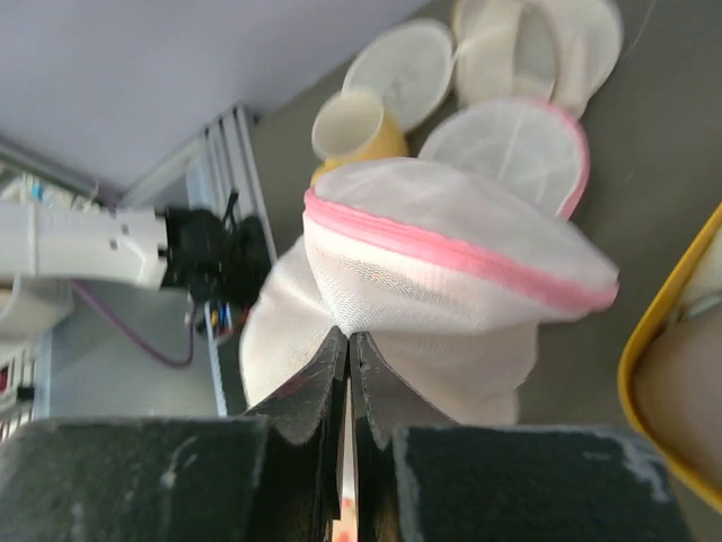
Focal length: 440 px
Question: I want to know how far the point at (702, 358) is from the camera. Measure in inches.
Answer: 10.4 inches.

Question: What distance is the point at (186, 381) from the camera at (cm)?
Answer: 57.7 centimetres, roughly.

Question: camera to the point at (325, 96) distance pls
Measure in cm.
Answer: Somewhere near 61.1 centimetres.

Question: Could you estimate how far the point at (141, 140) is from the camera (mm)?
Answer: 699 millimetres, roughly.

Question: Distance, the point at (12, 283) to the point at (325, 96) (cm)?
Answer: Roughly 55.4 centimetres.

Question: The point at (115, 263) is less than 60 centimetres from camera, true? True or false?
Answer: true

